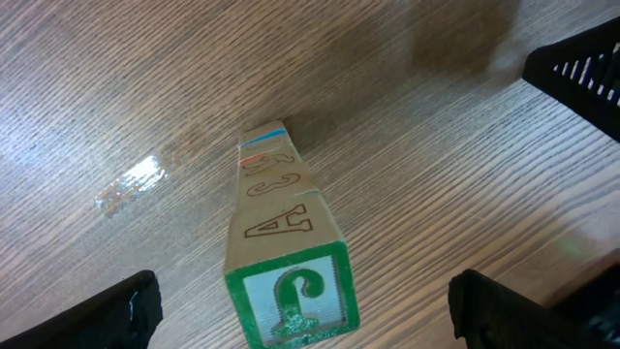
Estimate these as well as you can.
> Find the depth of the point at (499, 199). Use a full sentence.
The point at (499, 199) has a depth from the camera of 27.2 centimeters.
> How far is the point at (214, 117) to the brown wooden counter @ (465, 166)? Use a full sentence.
In the real scene, the point at (214, 117) and the brown wooden counter @ (465, 166) are separated by 19.7 centimeters, point to point.
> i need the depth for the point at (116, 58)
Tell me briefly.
The point at (116, 58) sits 18.5 centimeters from the camera.
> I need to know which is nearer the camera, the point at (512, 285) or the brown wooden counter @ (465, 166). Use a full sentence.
For the point at (512, 285) versus the brown wooden counter @ (465, 166), closer to the camera is the brown wooden counter @ (465, 166).
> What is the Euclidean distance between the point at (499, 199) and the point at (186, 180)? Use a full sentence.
Between the point at (499, 199) and the point at (186, 180), the distance is 25.6 centimeters.
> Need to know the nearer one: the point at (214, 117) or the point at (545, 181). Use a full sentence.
For the point at (214, 117) versus the point at (545, 181), closer to the camera is the point at (214, 117).
